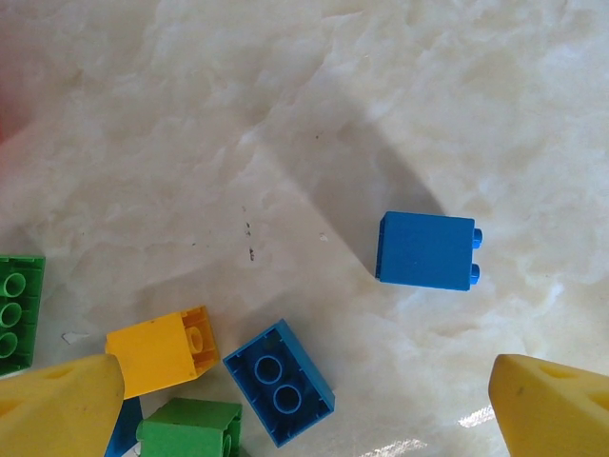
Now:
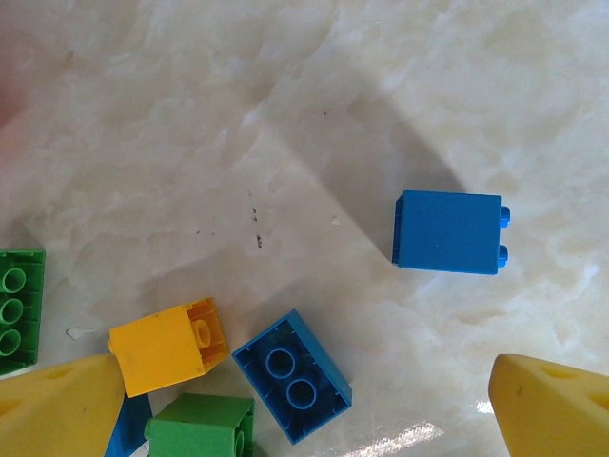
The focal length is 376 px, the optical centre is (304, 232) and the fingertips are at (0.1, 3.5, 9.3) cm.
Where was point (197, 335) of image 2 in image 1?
[191, 342]
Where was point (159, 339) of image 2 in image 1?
[154, 344]
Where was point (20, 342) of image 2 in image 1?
[17, 345]
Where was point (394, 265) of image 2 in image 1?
[376, 279]
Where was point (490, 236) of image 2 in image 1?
[464, 255]
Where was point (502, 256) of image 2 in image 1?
[475, 274]
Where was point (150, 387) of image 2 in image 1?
[145, 390]
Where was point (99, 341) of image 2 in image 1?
[94, 345]
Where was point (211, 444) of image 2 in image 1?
[200, 445]
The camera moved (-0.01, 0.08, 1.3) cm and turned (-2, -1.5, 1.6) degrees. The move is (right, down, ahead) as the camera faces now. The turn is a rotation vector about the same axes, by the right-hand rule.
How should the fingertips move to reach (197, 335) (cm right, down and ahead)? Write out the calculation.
In image 1: (191, 342)
Lens distortion: small
With the camera's turn undone = (191, 342) rotated by (2, 1.5, -1.6) degrees = (206, 330)
Parallax in x = 206 - 197 = 9 px, too small to triangulate
Estimated depth: about 16.9 cm
Right of the camera = (x - centre x) * depth / focal length = (197 - 304) * 16.9 / 376 = -4.8 cm
Down from the camera = (y - centre y) * depth / focal length = (335 - 232) * 16.9 / 376 = 4.6 cm
From the fingertips = (right, down, depth) - fingertips = (-4.8, 4.6, 16.9) - (0.1, 3.5, 9.3) = (-4.9, 1.1, 7.6) cm
Is that point where the fingertips would close? no
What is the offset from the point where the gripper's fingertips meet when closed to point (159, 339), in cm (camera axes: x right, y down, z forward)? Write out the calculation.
In image 1: (154, 344)
Lens distortion: small
With the camera's turn undone = (154, 344) rotated by (2, 1.5, -1.6) degrees = (170, 333)
Parallax in x = 170 - 159 = 11 px
Pixels from centre = 170 - 304 = -134 px
Depth = (focal length * move right - pixels from centre * move ahead) / parallax = (376 * (-0.01) - (-134) * 1.3) / 11 = (-3.76 - (-174.2)) / 11 = 170.44 / 11 = 15.5 cm
Right of the camera = (x - centre x) * depth / focal length = (159 - 304) * 15.5 / 376 = -6.0 cm
Down from the camera = (y - centre y) * depth / focal length = (339 - 232) * 15.5 / 376 = 4.4 cm
From the fingertips = (right, down, depth) - fingertips = (-6.0, 4.4, 15.5) - (0.1, 3.5, 9.3) = (-6.1, 0.9, 6.2) cm
Is that point where the fingertips would close? no
